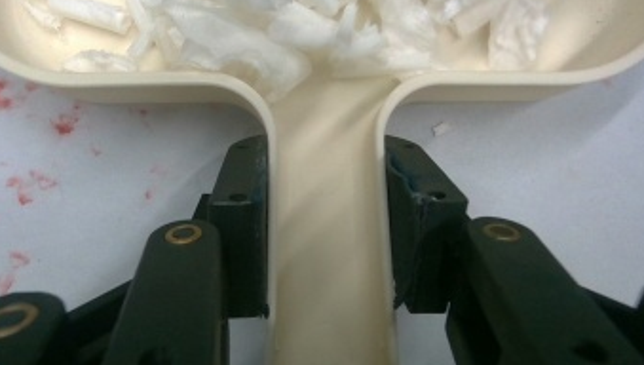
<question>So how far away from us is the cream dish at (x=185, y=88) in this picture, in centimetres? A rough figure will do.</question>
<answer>9 centimeters</answer>
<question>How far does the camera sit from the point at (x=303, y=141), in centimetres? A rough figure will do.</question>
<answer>10 centimeters</answer>
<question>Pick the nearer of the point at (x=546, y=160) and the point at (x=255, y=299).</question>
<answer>the point at (x=255, y=299)</answer>
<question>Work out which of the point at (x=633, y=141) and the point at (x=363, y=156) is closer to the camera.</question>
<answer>the point at (x=363, y=156)</answer>
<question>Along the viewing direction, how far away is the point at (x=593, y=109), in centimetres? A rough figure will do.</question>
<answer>12 centimeters</answer>
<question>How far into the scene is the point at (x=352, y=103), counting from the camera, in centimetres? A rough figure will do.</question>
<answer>10 centimeters</answer>
